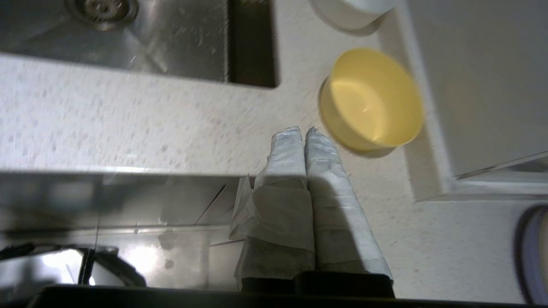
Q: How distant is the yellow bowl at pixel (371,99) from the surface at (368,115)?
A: Looks like 2.5 centimeters.
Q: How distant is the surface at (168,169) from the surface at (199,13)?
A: Looks like 49.6 centimeters.
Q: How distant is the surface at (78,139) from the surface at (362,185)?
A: Looks like 28.5 centimeters.
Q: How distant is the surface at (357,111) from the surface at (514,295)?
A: Looks like 30.6 centimeters.
